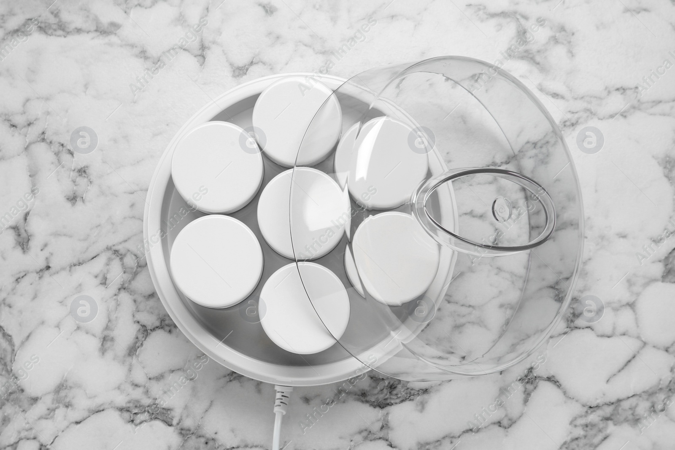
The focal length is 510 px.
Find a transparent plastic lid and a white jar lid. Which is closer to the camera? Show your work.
Transparent plastic lid: pixel (443, 219), depth ≈ 33.2 cm
White jar lid: pixel (216, 261), depth ≈ 41.7 cm
Depths: 33.2 < 41.7
Answer: transparent plastic lid
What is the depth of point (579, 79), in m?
0.536
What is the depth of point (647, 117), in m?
0.538
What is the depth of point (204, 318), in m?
0.437
